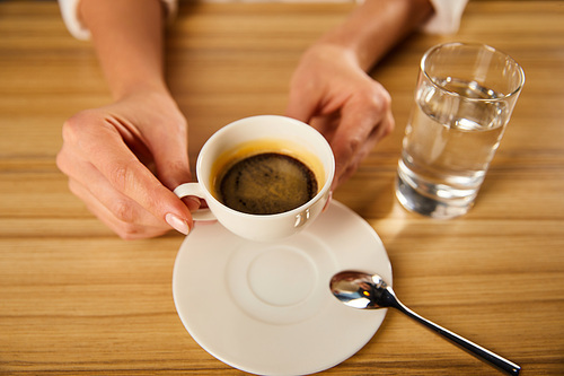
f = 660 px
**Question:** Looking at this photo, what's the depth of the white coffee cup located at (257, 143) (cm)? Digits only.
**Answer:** 43.0

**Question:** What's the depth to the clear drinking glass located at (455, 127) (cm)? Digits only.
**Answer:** 43.0

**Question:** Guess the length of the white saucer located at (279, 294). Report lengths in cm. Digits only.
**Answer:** 13.1

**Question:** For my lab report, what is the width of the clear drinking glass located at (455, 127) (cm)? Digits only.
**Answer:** 6.3

